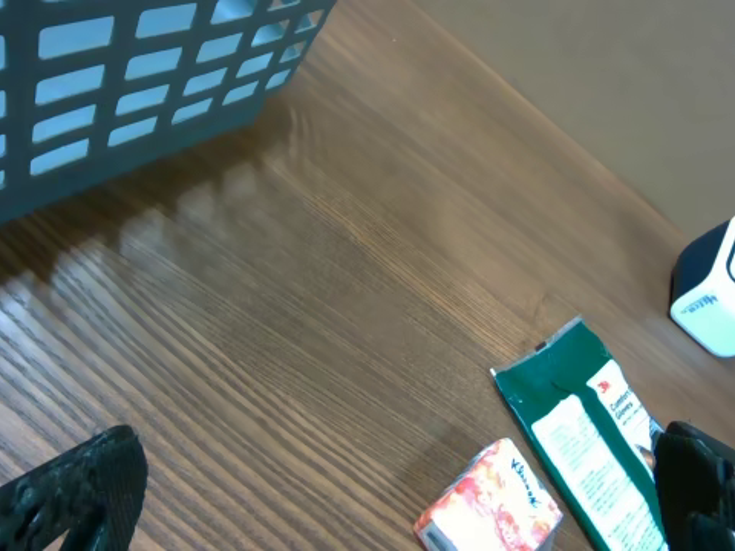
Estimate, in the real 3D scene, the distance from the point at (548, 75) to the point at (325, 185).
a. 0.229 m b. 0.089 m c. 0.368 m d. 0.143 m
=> c
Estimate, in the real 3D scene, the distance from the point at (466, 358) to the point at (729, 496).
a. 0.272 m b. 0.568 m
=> a
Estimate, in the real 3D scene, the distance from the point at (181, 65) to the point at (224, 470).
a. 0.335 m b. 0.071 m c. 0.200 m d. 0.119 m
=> c
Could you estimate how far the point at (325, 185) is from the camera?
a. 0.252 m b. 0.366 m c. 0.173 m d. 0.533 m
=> b
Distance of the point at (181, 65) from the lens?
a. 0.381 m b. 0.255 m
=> b
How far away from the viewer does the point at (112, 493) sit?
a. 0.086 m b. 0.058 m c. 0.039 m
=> a
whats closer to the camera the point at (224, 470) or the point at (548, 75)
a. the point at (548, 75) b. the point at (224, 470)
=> b
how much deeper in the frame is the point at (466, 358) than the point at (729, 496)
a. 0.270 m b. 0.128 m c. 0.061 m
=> a
